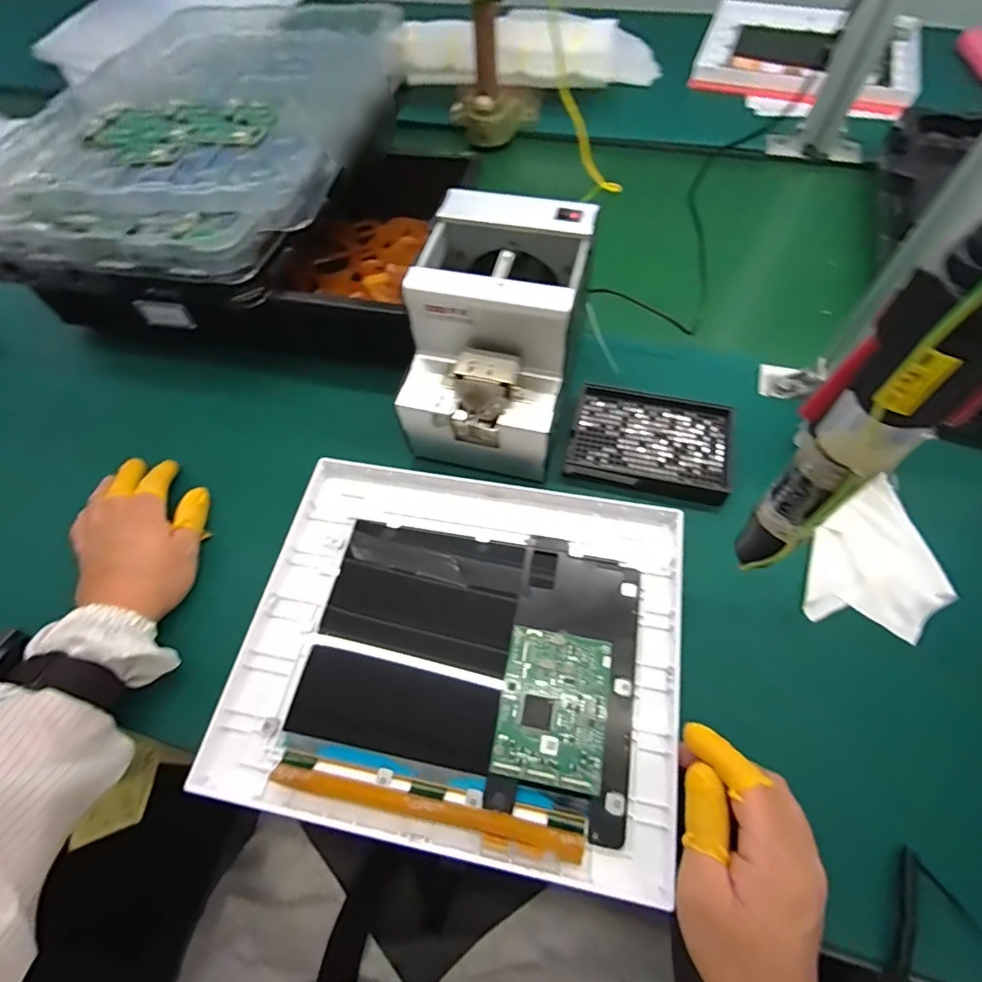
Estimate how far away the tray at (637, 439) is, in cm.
44.7
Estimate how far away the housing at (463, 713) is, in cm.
37.0
